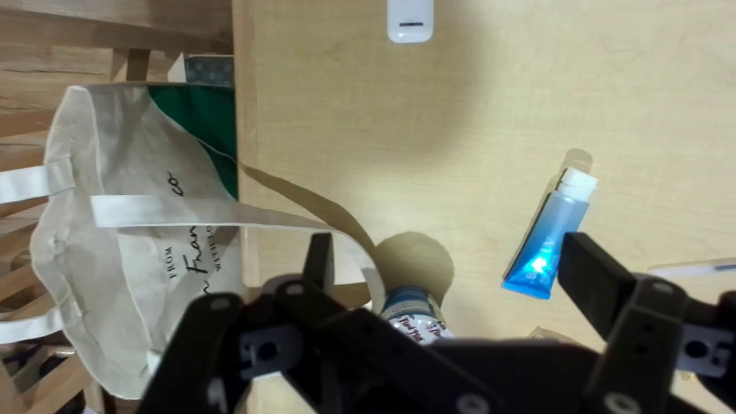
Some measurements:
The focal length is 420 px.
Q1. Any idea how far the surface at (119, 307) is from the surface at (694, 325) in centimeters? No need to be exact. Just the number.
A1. 59

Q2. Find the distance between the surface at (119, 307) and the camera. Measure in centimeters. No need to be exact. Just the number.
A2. 53

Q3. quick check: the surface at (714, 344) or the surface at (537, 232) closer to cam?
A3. surface at (714, 344)

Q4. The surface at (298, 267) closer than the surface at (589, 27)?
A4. No.

